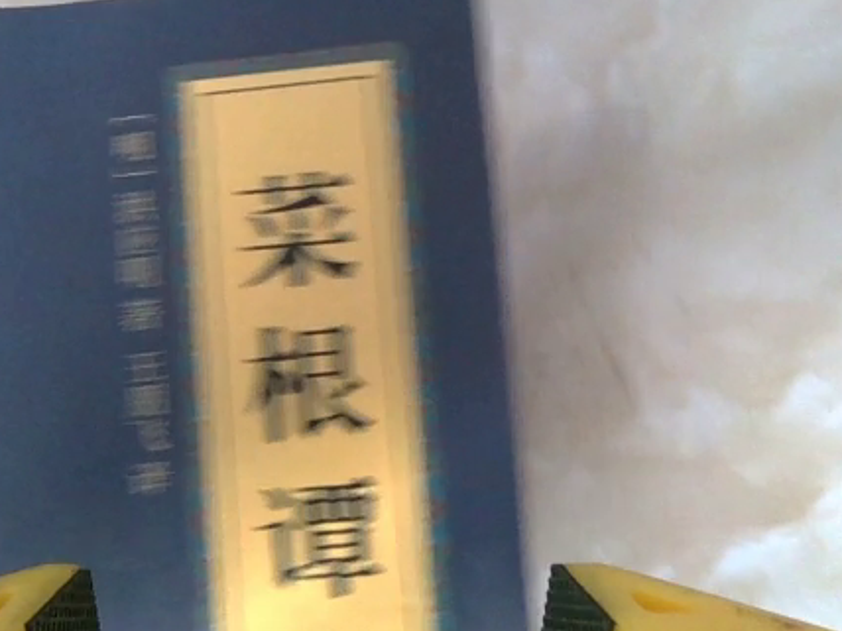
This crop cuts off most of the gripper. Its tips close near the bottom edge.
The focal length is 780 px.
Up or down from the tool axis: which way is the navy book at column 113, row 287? Up.
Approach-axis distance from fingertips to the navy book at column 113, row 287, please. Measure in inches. ~1.5 inches.
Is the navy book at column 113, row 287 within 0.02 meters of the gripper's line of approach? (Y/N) N.
